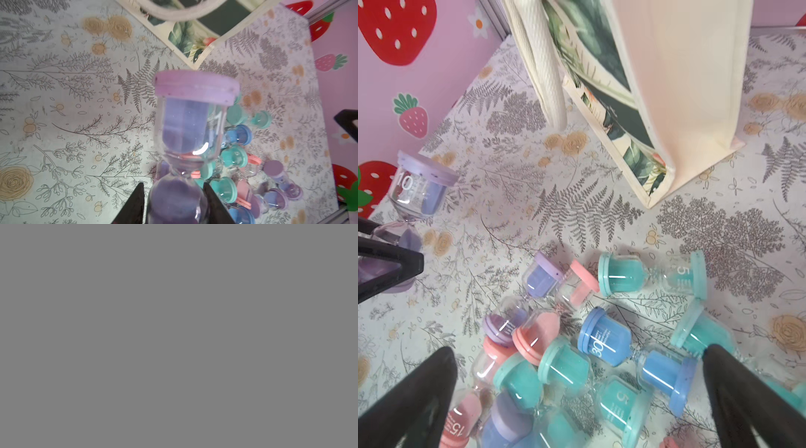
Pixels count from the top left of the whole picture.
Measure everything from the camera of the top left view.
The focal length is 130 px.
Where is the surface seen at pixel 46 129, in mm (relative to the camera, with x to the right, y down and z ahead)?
(-180, 17, 176)

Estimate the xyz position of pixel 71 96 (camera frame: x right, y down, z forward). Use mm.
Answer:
(-157, -28, 191)

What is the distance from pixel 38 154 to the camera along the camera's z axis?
6.67 inches

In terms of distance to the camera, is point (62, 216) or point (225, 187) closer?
point (62, 216)

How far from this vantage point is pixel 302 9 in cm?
51.9

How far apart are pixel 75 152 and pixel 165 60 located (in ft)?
0.698

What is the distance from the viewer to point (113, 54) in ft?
0.723

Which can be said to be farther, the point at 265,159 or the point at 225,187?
the point at 265,159

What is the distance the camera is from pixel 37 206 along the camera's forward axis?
16.3 centimetres

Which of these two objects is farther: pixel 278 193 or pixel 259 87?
pixel 259 87

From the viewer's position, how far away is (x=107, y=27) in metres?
0.221

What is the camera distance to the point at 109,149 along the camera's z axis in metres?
0.201

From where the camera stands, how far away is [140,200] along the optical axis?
80mm

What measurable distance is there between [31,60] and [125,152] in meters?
0.183

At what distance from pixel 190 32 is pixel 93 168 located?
288mm

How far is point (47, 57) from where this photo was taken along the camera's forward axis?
0.608 feet

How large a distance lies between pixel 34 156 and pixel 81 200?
0.278 feet
